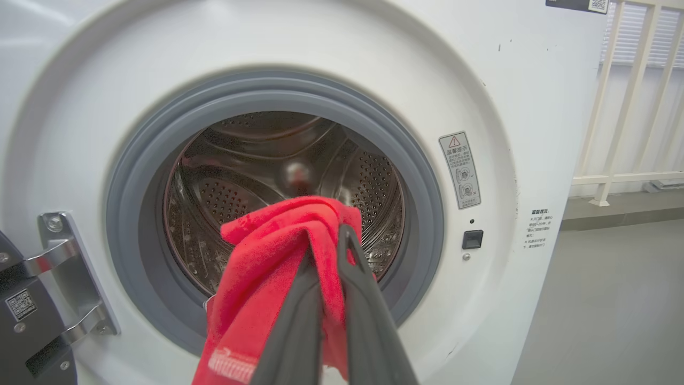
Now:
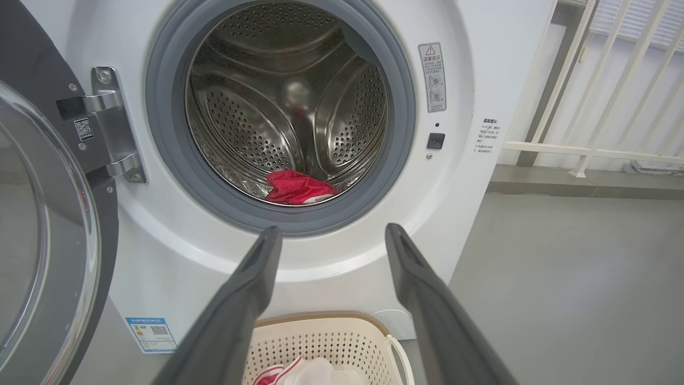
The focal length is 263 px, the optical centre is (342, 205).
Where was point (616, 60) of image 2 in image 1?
[616, 85]
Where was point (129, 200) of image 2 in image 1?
[97, 357]
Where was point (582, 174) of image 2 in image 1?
[605, 202]
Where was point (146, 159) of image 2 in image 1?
[114, 306]
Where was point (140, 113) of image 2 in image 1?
[103, 257]
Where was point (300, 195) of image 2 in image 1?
hidden
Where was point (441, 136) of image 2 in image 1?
[479, 232]
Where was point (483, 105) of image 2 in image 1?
[529, 195]
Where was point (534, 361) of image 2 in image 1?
out of view
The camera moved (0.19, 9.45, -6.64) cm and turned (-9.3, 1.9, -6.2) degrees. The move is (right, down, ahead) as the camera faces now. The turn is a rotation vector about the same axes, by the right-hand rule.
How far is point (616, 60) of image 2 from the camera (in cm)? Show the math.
Match in image 1: (616, 85)
Lens distortion: too large to triangulate
Estimated depth ≈ 122.2 cm
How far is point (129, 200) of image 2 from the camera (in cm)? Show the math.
Match in image 1: (97, 357)
Lens distortion: too large to triangulate
Estimated depth ≈ 34.4 cm
